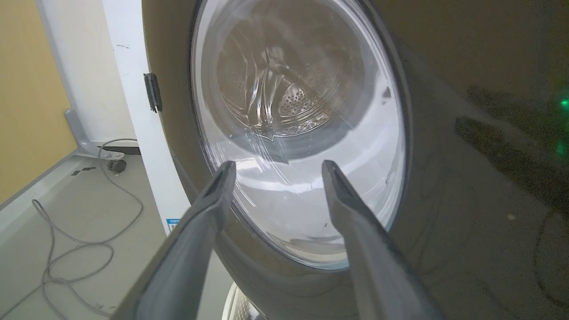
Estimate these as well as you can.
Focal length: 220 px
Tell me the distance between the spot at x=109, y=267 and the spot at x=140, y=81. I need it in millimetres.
535
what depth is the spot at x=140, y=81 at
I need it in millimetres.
365
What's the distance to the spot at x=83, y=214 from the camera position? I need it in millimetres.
718
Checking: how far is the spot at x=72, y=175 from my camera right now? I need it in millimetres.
886
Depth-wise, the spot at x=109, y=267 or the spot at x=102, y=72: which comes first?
spot at x=109, y=267
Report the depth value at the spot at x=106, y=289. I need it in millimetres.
522
